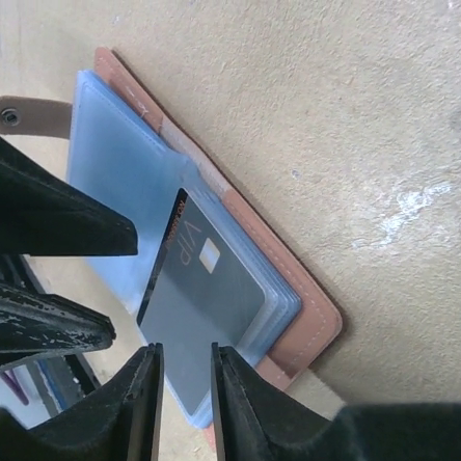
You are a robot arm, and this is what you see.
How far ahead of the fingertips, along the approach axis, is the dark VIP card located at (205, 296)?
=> 2.9 centimetres.
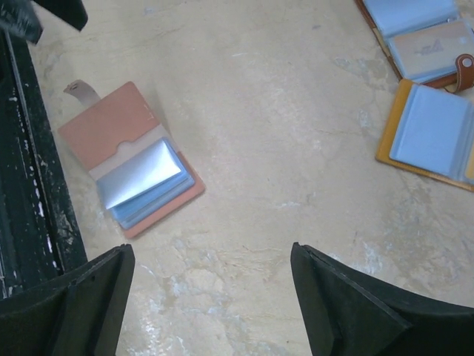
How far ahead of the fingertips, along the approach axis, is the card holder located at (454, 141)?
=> 19.7 centimetres.
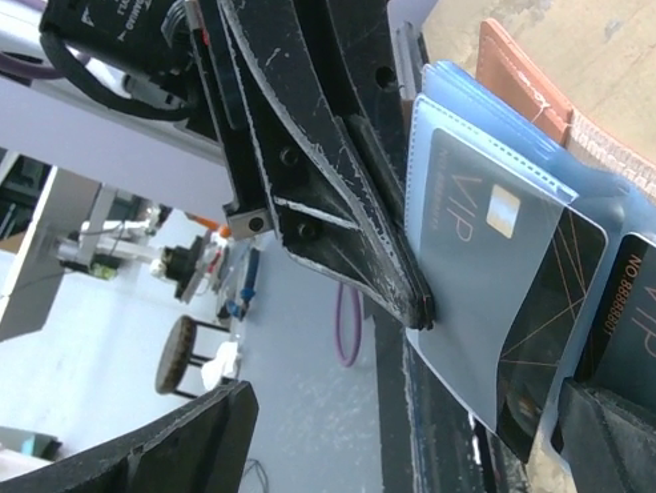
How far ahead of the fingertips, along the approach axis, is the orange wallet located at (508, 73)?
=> 6.2 centimetres.
